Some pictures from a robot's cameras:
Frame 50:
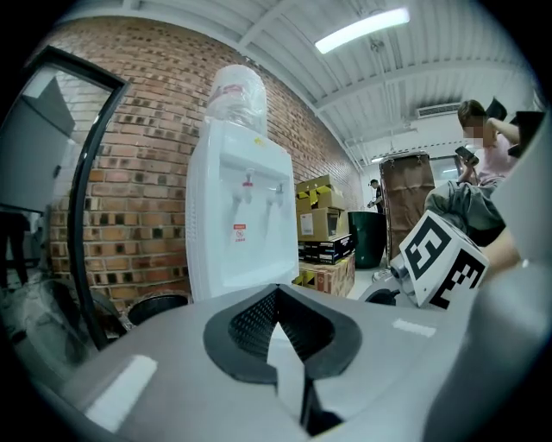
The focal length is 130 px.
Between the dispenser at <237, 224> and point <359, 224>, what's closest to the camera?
It's the dispenser at <237, 224>.
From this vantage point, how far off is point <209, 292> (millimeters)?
I'd say 227 millimeters.
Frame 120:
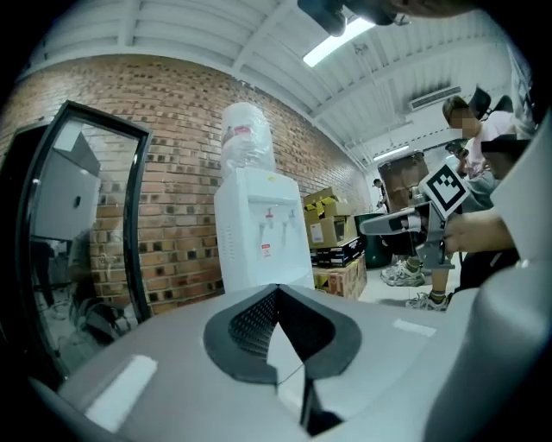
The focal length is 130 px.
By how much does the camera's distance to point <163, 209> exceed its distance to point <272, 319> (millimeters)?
About 444 millimeters.
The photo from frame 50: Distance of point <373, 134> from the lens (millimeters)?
Approximately 2844 millimeters.
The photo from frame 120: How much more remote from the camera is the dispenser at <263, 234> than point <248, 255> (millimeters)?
Estimated 73 millimeters.
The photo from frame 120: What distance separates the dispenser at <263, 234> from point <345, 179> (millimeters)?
roughly 2720 millimeters
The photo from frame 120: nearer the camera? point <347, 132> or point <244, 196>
Point <244, 196> is closest.
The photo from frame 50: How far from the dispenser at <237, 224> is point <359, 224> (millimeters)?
Somewhere around 1425 millimeters.
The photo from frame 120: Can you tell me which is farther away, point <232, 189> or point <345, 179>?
Looks like point <345, 179>.
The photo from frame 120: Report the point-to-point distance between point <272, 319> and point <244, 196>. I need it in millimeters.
Approximately 345 millimeters.
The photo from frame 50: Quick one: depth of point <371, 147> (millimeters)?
3457 millimeters.
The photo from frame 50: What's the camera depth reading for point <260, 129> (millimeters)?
Approximately 411 millimeters.
